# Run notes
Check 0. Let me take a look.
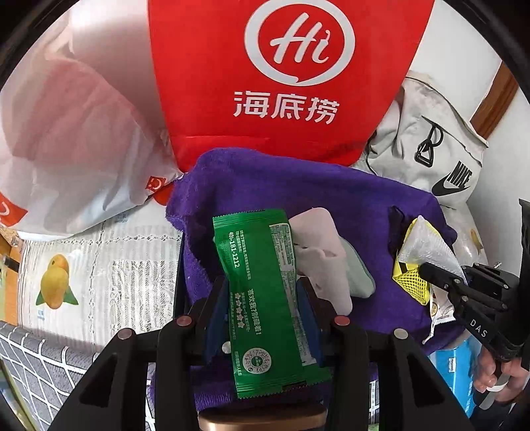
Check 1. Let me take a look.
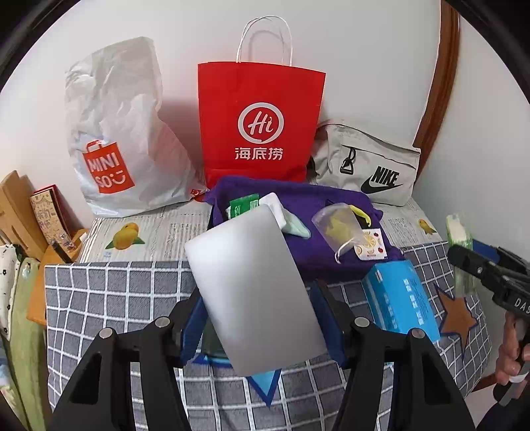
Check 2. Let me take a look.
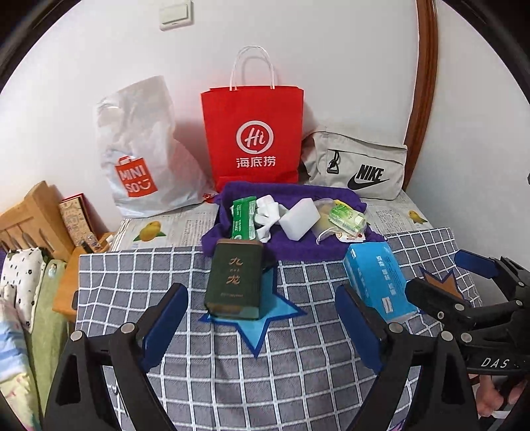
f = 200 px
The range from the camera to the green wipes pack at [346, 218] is 390 millimetres.
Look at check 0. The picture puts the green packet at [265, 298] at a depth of 117 millimetres.
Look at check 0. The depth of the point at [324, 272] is 120 millimetres.
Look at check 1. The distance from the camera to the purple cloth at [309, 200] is 429 millimetres.
